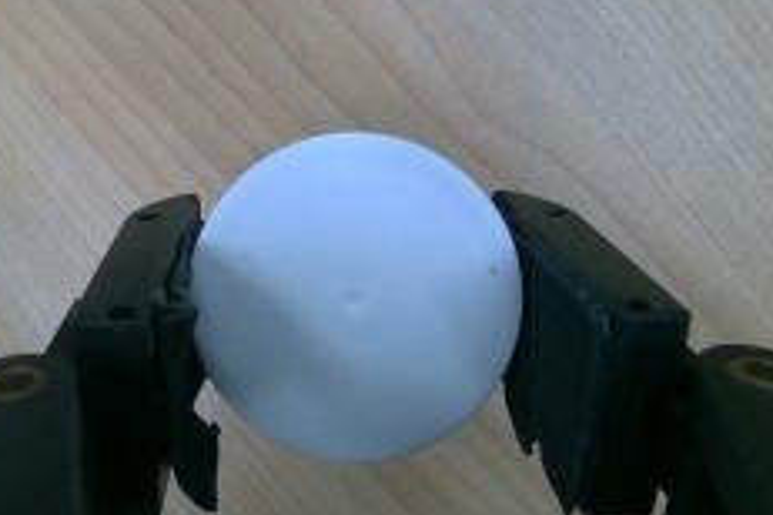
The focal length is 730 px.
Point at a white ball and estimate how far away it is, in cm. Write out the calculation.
Position in the image: (359, 292)
Edge pixels: (356, 135), (356, 459)
Span in pixels = 459 - 135 = 324 px
Real span ~ 3.9 cm
Distance from the camera = focal length * real span / span in pixels = 730 * 3.9 / 324 = 8.8 cm
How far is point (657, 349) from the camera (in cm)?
6.9
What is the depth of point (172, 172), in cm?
15.8
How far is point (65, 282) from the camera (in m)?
0.16
